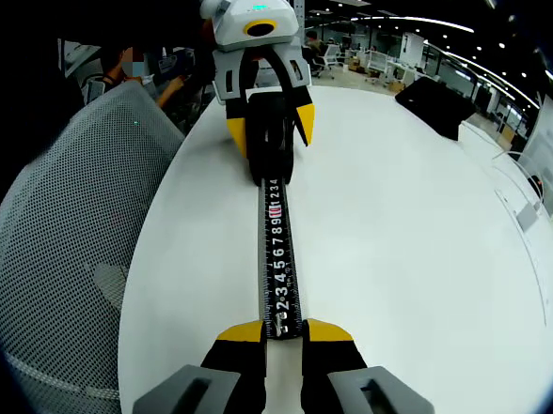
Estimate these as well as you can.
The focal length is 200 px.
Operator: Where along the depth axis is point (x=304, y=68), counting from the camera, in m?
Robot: 0.175 m
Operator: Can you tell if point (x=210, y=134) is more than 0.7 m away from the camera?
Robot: no
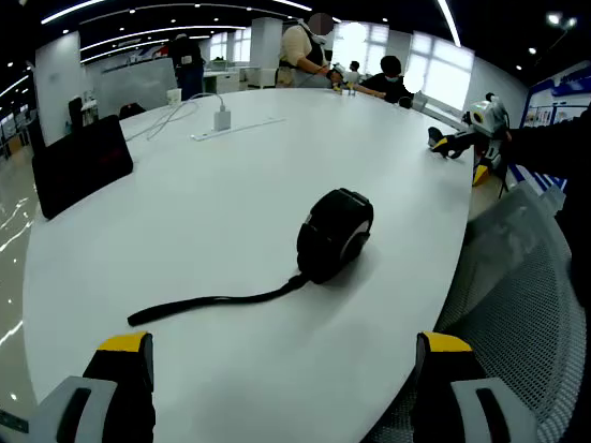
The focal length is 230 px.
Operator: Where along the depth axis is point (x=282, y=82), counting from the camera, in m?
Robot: 1.474 m
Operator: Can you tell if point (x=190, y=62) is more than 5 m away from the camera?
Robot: no
